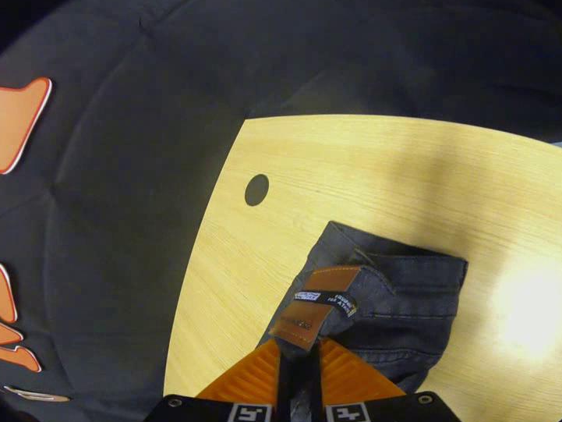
the spot at (201, 283) observed depth:
16.2 inches
range to the spot at (92, 228):
12.0 inches
camera range to the spot at (298, 313):
5.4 inches
3D distance between the spot at (92, 228) and the spot at (285, 132):
13.8 inches
nearer to lens (the spot at (206, 310) / the spot at (496, 180)):
The spot at (496, 180)
